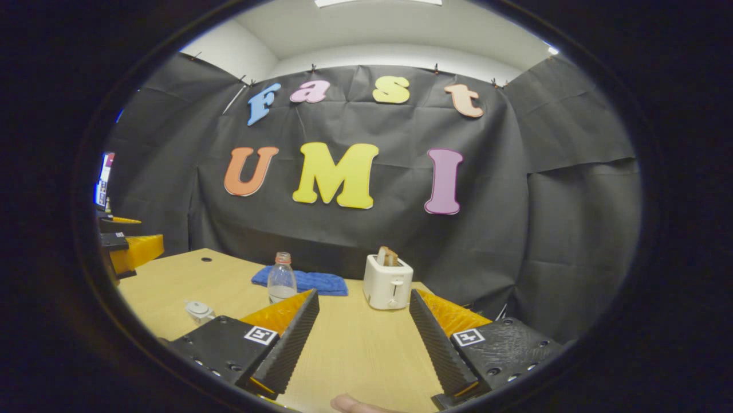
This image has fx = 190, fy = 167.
1. What's the distance to pixel (255, 236) from the camera position?
The camera is 76.8 centimetres from pixel (255, 236).
2. Depth-wise, pixel (335, 344) or pixel (341, 180): which comes first?
Pixel (335, 344) is nearer.
3. does pixel (365, 220) exceed 34 centimetres in distance from the camera
Return a boolean.
true
4. Pixel (365, 220) from pixel (335, 344), distance?
That's roughly 53.1 centimetres.
5. Does pixel (404, 100) lie farther from the camera than pixel (460, 264)? Return a boolean.
true
6. Quick one: depth of pixel (492, 184)?
It's roughly 63.1 centimetres from the lens.
